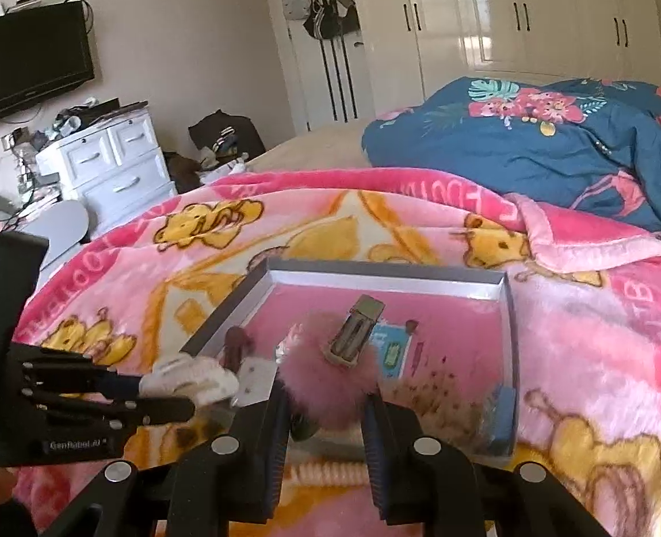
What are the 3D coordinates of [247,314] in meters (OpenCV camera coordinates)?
(-0.101, 0.055, 0.420)

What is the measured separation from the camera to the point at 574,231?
0.412 m

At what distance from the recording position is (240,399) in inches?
11.16

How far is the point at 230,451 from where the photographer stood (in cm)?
7.4

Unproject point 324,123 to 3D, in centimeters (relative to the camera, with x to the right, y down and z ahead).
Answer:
(-5.4, -147.5, 337.7)

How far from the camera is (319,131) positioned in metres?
1.539

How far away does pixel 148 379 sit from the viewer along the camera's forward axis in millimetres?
206

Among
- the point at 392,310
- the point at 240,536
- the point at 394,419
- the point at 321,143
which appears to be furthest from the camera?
the point at 321,143

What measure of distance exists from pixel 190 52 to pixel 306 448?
2629 mm

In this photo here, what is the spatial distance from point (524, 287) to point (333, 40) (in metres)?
3.291

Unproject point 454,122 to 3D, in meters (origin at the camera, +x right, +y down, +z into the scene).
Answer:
(0.228, -0.272, 0.584)

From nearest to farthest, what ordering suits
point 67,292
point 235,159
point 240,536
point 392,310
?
1. point 240,536
2. point 392,310
3. point 67,292
4. point 235,159

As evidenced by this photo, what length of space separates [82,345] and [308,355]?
1.509 ft

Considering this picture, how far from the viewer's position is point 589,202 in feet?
1.605

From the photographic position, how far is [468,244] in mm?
461

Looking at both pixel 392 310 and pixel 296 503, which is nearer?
pixel 296 503

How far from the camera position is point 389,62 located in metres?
2.295

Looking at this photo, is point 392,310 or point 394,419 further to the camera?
point 392,310

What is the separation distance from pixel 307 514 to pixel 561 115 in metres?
0.627

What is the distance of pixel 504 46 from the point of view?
190.6cm

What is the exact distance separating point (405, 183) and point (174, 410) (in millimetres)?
521

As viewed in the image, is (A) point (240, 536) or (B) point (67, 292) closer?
(A) point (240, 536)

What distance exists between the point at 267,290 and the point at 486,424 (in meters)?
0.322
